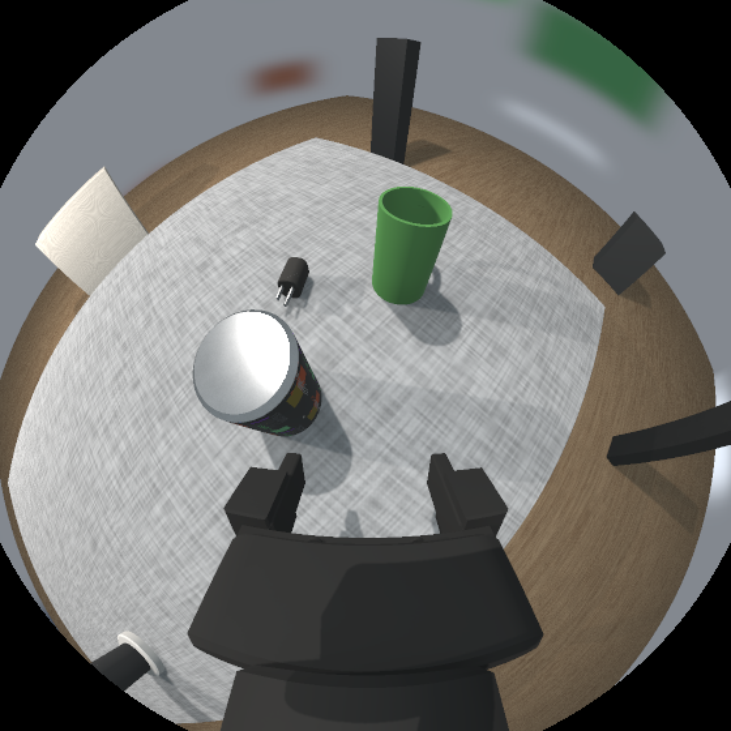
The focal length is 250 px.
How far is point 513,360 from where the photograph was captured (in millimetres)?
263

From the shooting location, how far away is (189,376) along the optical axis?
24.4cm

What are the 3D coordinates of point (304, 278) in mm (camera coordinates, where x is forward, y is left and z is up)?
(274, 70, 100)

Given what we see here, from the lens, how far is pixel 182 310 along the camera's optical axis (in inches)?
10.81

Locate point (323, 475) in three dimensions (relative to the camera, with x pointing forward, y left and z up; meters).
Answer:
(0.217, 0.039, -0.102)

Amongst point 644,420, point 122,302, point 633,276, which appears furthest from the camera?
point 633,276

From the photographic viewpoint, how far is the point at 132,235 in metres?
1.033

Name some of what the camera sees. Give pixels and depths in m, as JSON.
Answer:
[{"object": "charger", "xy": [293, 278], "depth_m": 0.252}, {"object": "can", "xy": [256, 375], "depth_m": 0.134}, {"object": "mug", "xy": [407, 242], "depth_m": 0.192}]

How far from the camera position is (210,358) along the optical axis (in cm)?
13.7

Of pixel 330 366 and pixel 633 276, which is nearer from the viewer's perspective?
pixel 330 366

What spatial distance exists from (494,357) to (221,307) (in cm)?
33.4

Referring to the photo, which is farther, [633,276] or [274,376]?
[633,276]

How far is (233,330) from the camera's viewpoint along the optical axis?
0.470 feet

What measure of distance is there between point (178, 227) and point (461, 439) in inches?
22.70

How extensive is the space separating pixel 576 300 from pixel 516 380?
22.0cm

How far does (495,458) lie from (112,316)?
0.596 m

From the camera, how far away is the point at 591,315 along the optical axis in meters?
0.298

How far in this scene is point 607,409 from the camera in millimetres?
1009
